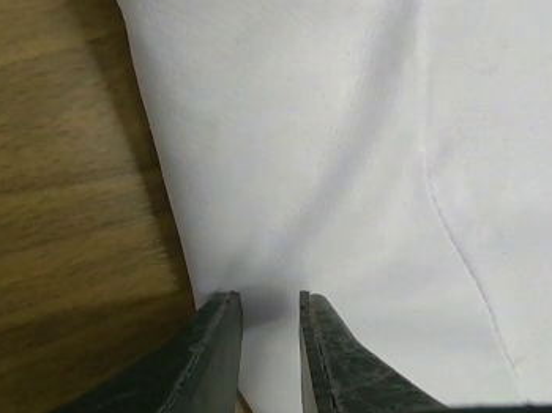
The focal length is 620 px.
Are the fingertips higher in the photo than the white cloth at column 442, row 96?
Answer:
No.
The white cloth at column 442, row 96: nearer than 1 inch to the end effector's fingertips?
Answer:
No.
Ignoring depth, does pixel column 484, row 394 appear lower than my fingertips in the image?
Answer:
Yes.
